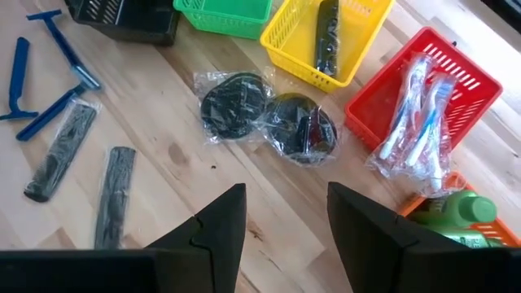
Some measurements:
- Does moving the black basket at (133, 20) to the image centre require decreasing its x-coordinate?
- no
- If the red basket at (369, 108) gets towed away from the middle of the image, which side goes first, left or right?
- right
